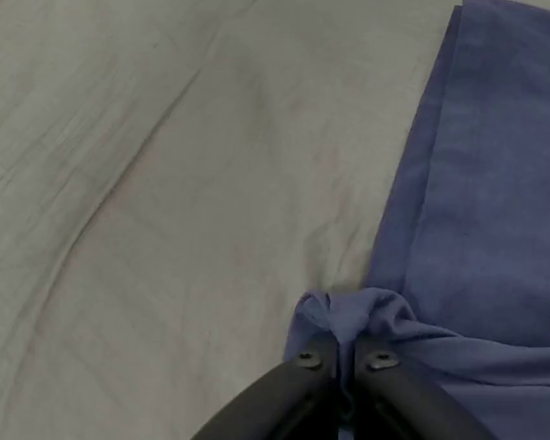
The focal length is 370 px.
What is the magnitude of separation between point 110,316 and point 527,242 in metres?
0.16

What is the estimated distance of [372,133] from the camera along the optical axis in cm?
14.6

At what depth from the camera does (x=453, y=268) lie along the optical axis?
119 mm

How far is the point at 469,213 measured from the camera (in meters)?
0.13

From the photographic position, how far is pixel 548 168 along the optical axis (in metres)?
0.12

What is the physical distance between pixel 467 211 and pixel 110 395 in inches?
6.01

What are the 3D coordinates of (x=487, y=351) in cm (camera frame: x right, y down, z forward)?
(6.9, 4.7, 10.4)

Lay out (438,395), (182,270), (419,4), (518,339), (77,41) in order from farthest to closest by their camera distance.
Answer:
(77,41) → (419,4) → (182,270) → (518,339) → (438,395)

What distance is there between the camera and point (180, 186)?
0.15 meters

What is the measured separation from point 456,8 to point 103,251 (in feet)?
0.74

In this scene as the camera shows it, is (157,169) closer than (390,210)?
No

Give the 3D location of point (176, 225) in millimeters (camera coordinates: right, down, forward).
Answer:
(-39, 3, 144)

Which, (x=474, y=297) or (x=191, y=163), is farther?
(x=191, y=163)

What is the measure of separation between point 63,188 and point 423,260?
0.16m

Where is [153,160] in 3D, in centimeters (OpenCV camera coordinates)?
(-5.5, -2.5, 15.8)

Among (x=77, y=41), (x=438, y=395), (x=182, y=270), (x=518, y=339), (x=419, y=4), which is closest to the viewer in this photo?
(x=438, y=395)

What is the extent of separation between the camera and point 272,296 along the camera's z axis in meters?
0.13

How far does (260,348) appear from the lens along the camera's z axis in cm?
12.1

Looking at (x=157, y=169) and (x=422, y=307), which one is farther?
(x=157, y=169)

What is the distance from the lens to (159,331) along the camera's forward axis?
129 millimetres

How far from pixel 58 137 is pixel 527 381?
0.24 meters

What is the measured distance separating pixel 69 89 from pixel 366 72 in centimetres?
17.2

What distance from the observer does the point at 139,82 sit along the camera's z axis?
0.593 feet
